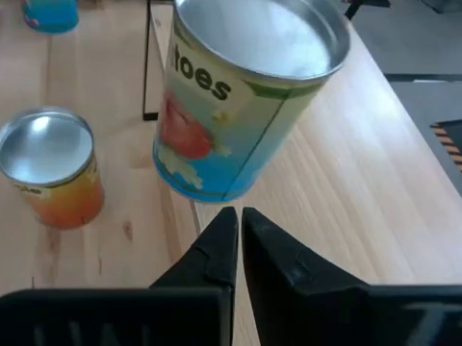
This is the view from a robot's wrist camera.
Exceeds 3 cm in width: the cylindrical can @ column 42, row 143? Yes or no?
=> yes
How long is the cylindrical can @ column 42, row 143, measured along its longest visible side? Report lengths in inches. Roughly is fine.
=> Looks like 4 in.
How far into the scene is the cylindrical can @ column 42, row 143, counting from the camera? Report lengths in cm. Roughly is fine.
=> The camera is 23 cm from the cylindrical can @ column 42, row 143.
